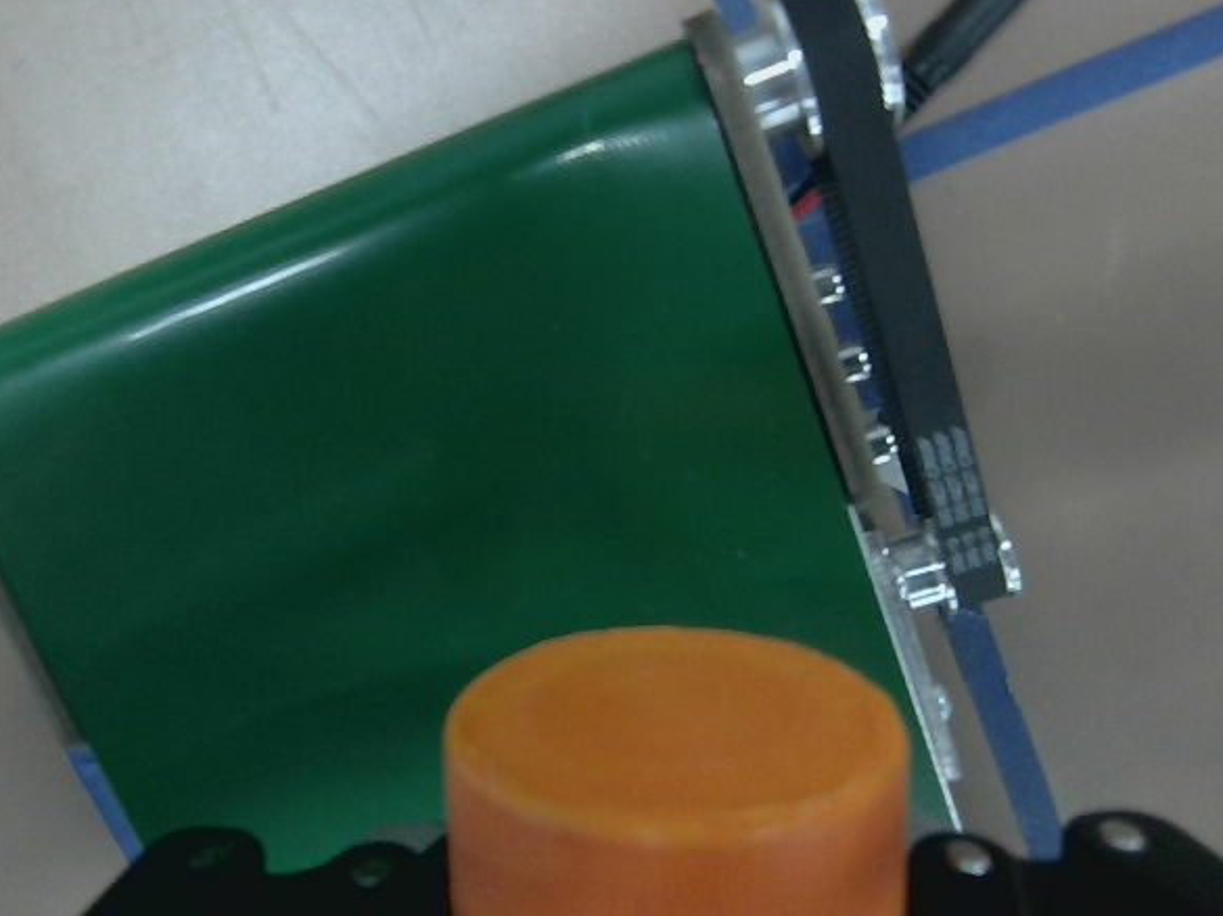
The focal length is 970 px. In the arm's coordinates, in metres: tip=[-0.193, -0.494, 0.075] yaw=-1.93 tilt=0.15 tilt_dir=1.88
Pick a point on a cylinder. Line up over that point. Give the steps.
Cylinder: at (663, 770)
Spot straight below the gripper: (638, 724)
Error right in the image ≈ 0.006 m
Error up in the image ≈ 0.027 m (as if seen from straight overhead; perspective puts the point's pixel below the landing spot)
Image right, in the arm's axes = (cos(yaw), sin(yaw)) = (cos(-1.93), sin(-1.93)) = (-0.352, -0.936)
Image up, in the arm's axes = (-sin(yaw), cos(yaw)) = (0.936, -0.352)
Move = error right × image right + error up × image up = 0.006 × (-0.352, -0.936) + 0.027 × (0.936, -0.352) = (0.023, -0.015) m
Target = tip + move = (-0.193, -0.494) + (0.023, -0.015) = (-0.170, -0.509) m
Distance to move = √(0.023² + (-0.015)²) = 0.027 m
Already lined up (within 0.02 m)? 0.027 ≥ 0.02, so no
